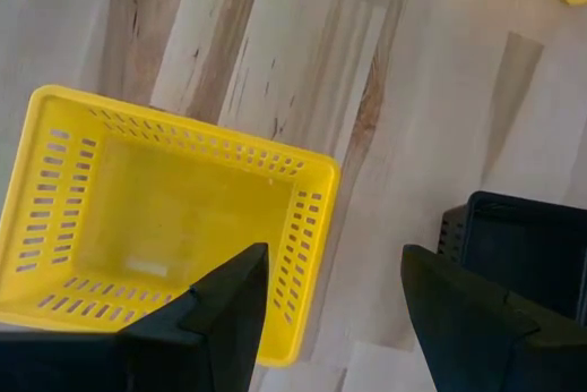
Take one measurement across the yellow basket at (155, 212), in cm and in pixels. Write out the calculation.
Actual span ≈ 15.4 cm
Edges: (5, 198), (316, 274)
Apparent span = √((316 - 5)² + (274 - 198)²) = 320 px
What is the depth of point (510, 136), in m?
0.273
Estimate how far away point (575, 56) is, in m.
0.279
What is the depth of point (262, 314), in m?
0.096
